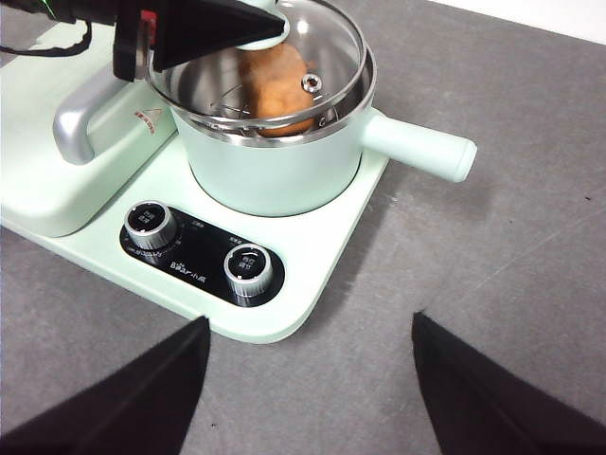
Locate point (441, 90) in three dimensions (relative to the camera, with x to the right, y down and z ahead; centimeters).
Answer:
(16.1, -16.6, 52.6)

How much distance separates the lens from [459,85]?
0.532 m

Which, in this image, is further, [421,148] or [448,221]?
[448,221]

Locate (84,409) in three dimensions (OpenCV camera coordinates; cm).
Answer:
(-4.0, 3.2, 7.6)

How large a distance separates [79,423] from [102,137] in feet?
0.990

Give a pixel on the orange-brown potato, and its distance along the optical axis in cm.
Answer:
(276,85), 31.1 cm

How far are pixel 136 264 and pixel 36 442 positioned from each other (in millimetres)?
264

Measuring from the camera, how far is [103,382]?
0.085m

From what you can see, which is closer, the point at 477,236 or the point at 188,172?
the point at 188,172

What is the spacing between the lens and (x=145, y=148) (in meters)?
0.361

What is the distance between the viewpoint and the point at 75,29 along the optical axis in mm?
421

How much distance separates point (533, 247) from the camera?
1.311 feet

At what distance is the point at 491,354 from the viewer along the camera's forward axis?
34.2 centimetres

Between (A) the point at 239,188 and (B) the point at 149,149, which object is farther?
(B) the point at 149,149

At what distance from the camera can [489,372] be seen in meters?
0.088

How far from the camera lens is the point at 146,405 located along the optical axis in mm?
85

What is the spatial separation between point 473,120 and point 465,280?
0.694 feet

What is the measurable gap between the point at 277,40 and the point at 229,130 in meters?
0.071
